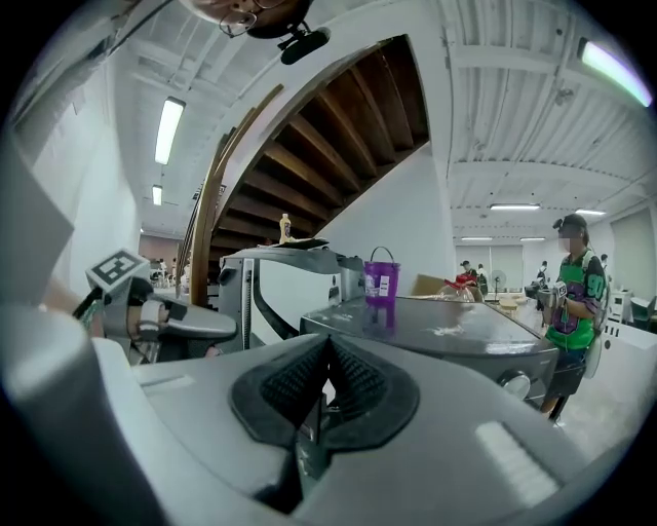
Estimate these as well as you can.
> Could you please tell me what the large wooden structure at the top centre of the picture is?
It is a staircase, seen from below.
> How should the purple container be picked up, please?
Lift it gently by its arched handle and keep it upright in case there is something inside.
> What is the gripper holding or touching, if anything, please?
Nothing that can be seen.
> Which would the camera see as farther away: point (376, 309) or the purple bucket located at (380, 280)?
purple bucket located at (380, 280)
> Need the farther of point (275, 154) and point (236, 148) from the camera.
point (236, 148)
